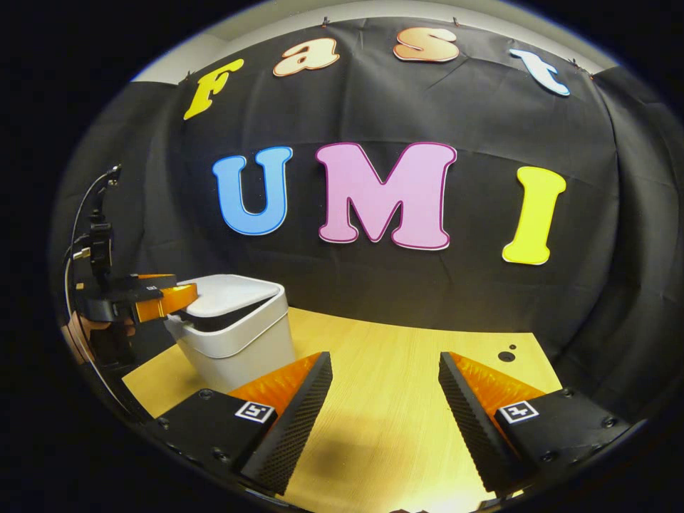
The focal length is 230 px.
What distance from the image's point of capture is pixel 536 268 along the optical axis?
47.5 centimetres

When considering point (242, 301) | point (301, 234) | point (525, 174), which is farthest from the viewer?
point (301, 234)

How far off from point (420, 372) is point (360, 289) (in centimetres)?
33.3

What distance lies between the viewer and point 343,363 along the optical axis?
0.547 meters

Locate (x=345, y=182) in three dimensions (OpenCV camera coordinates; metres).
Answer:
(0.003, -0.218, 0.565)

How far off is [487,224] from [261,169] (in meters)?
0.671

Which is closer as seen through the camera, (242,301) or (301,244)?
(242,301)

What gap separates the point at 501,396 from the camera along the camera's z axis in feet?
0.214

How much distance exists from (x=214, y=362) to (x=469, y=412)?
336mm

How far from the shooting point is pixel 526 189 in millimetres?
417

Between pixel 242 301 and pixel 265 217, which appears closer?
pixel 242 301

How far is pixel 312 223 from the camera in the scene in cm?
64.4

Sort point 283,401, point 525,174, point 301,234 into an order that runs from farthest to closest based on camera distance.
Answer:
point 301,234 → point 525,174 → point 283,401

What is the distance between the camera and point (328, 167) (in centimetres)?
56.2

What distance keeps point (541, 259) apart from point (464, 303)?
286mm

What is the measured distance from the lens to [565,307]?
1.529ft

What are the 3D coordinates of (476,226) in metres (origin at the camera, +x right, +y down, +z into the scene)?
(0.339, -0.092, 0.501)

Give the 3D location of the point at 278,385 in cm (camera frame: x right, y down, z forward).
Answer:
(-3.7, 7.6, 9.9)

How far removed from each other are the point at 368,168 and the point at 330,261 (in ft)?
1.066

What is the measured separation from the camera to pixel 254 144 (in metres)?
0.603

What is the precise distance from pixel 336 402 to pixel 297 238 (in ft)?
1.713

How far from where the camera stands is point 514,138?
0.381m

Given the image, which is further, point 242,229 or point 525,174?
point 242,229
